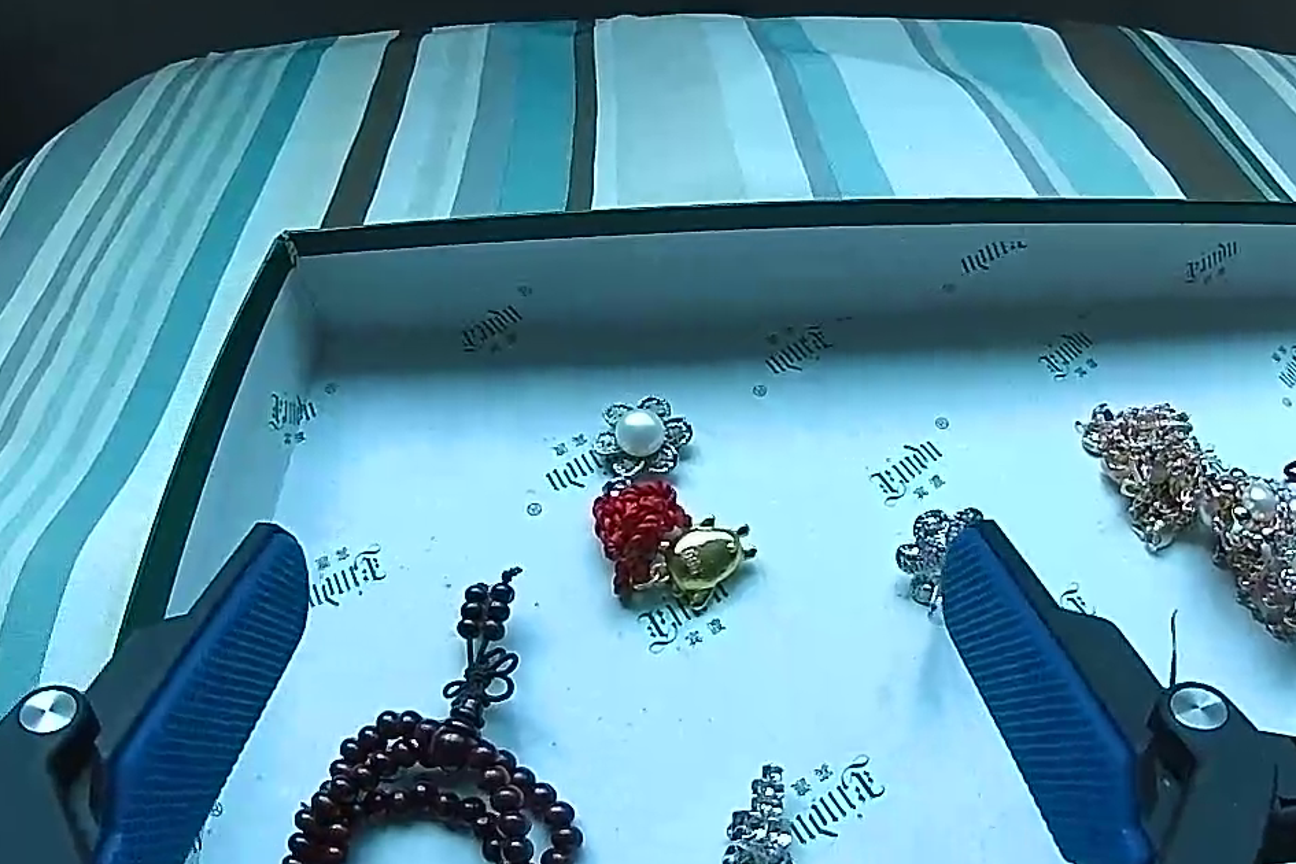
Width-wise, the red ornament seen at <638, 513> comes in at 1.8 cm.
The straight-line distance between the jewelry tray seen at <867, 365> and the red ornament seen at <638, 513> is 7.1 cm.
The range from the camera to the red ornament seen at <638, 513> is 16.4 cm.
